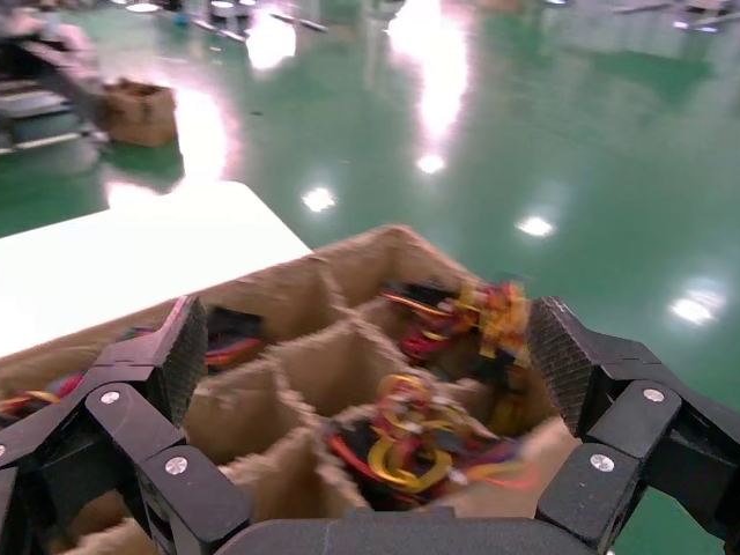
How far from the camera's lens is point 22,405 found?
327mm

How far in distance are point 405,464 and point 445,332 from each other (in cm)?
13.8

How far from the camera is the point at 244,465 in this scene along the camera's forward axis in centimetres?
33.1

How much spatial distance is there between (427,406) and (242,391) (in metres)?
0.15

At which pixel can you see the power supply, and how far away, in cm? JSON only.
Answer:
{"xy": [416, 445], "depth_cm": 32.5}

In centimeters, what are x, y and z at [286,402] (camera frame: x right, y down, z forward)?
(-6.5, 9.7, 38.3)

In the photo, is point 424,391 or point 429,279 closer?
point 424,391

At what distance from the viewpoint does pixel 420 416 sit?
340 millimetres

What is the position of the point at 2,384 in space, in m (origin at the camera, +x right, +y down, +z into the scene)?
(-0.279, 0.081, 0.359)

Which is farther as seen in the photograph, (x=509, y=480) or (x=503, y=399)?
(x=503, y=399)

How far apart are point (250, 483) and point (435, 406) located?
5.30 inches

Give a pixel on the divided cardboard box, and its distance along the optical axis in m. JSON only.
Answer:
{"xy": [301, 272], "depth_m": 0.481}

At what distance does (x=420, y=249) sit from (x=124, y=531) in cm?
34.0

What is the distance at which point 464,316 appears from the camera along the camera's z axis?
1.384 feet

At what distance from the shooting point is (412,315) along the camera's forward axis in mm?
475

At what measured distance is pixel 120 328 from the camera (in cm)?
40.0

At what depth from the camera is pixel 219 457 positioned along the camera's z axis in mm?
425

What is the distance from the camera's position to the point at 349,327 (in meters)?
0.44
